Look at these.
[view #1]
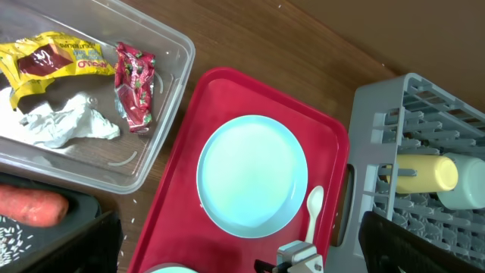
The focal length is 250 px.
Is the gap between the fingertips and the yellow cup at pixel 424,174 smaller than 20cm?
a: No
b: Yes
a
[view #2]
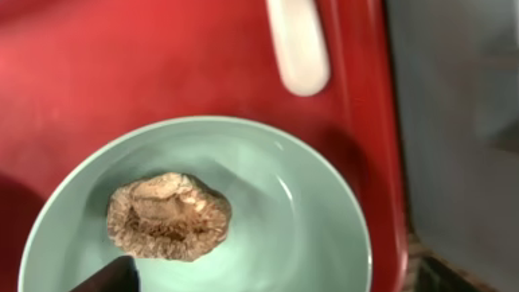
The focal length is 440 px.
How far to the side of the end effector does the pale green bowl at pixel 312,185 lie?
right: 1.4cm
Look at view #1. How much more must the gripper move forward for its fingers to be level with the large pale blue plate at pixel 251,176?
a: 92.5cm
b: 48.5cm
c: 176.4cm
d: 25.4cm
d
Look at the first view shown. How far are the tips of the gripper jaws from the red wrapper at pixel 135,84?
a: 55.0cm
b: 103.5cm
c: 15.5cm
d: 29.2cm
d
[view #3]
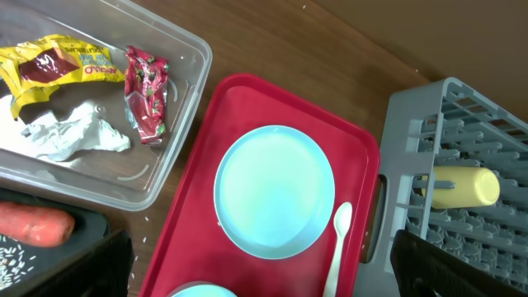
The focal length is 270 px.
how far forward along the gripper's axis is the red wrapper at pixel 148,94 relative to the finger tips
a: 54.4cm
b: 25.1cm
b
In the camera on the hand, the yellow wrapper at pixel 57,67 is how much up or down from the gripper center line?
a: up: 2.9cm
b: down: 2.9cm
a
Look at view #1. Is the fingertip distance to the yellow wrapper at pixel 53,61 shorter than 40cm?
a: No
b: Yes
b
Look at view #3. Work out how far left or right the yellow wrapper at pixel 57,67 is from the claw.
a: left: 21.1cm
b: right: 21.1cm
a
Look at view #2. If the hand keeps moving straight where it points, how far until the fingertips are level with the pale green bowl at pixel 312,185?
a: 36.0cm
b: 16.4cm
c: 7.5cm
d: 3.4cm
c
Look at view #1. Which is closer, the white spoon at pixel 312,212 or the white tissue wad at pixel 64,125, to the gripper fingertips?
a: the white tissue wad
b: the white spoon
a
